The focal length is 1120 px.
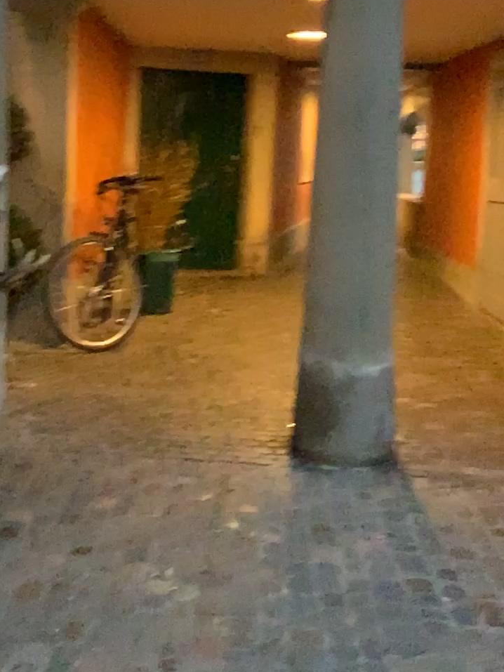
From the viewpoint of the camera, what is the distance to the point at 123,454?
4.78 metres

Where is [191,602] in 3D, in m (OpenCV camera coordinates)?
(-0.17, 0.77, 3.30)

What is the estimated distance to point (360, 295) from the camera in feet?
15.6

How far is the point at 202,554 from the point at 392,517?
2.66 ft

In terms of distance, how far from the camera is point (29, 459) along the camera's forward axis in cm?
457

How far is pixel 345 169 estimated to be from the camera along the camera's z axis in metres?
4.60

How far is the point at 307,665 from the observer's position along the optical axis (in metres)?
2.97

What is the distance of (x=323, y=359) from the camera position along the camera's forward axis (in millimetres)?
4768

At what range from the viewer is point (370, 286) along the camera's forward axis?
4790 mm

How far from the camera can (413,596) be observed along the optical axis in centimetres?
344

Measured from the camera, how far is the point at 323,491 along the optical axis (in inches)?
173

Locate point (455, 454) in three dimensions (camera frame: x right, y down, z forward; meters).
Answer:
(0.90, 0.52, 5.03)

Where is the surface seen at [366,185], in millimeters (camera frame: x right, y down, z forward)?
(474, -624, 4626)
